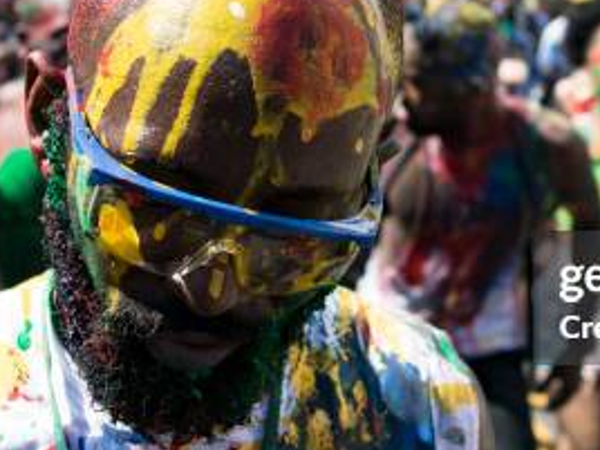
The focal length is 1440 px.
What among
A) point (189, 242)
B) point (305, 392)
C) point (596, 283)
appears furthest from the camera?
point (596, 283)

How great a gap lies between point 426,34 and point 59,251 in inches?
107

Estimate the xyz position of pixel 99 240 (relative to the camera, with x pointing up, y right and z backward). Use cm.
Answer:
(-1, -20, -143)

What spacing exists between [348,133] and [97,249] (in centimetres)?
28

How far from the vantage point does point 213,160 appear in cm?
134

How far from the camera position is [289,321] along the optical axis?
5.11 feet

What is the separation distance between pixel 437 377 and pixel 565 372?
257 cm

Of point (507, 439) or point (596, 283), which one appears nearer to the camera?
point (596, 283)

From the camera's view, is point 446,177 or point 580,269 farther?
point 446,177

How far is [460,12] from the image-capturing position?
4.20 metres

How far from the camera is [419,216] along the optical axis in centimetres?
431

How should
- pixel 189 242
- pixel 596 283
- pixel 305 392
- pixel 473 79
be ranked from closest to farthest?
pixel 189 242 < pixel 305 392 < pixel 596 283 < pixel 473 79

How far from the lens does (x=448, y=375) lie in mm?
1775

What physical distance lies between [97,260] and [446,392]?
50 centimetres

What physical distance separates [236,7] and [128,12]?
0.38ft

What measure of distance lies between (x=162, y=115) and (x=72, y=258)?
0.29m

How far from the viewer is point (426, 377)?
5.73 feet

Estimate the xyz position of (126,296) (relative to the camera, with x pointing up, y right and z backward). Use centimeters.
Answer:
(-7, -17, -144)

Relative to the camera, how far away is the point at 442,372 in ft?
5.80

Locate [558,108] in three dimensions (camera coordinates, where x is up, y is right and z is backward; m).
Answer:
(0.54, 1.20, -6.58)

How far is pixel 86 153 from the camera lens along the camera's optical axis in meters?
1.40

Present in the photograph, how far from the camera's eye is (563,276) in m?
2.15
